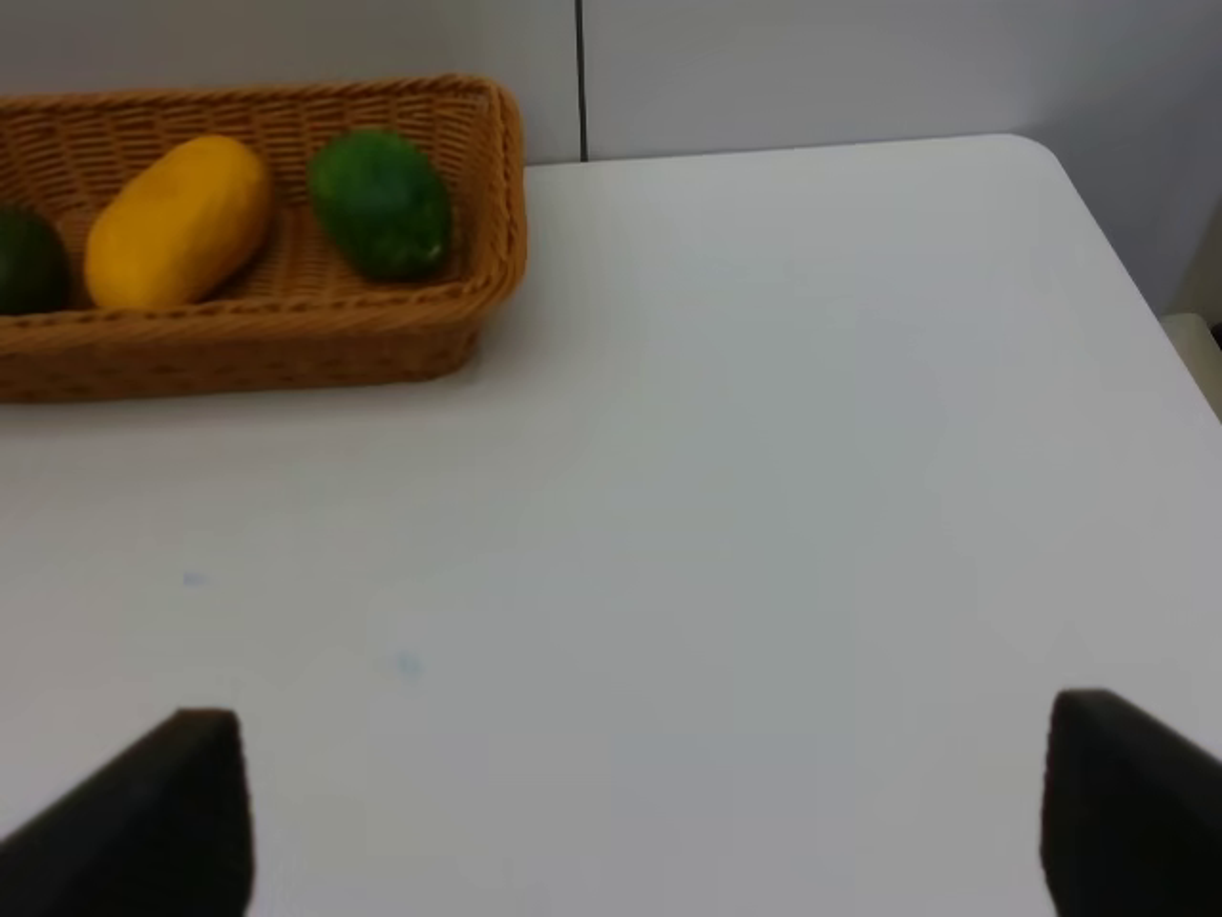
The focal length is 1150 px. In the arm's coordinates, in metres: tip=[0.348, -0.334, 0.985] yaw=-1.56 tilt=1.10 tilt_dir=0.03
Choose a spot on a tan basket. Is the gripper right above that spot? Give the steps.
Tan basket: pixel (289, 335)
Going straight down, the gripper lands: below the picture
Error right in the picture ≈ -0.147 m
Error up in the picture ≈ 0.311 m
Picture right, in the arm's axes = (cos(yaw), sin(yaw)) = (cos(-1.56), sin(-1.56)) = (0.011, -1.000)
Picture up, in the arm's axes = (-sin(yaw), cos(yaw)) = (1.000, 0.011)
Move = error right * picture right + error up * picture up = -0.147 * (0.011, -1.000) + 0.311 * (1.000, 0.011) = (0.309, 0.150) m
New position = tip + move = (0.348, -0.334) + (0.309, 0.150) = (0.657, -0.184) m
Distance to move = sqrt(0.309^2 + 0.150^2) = 0.343 m
Lined up (within 0.02 m)? 0.343 >= 0.02, so no
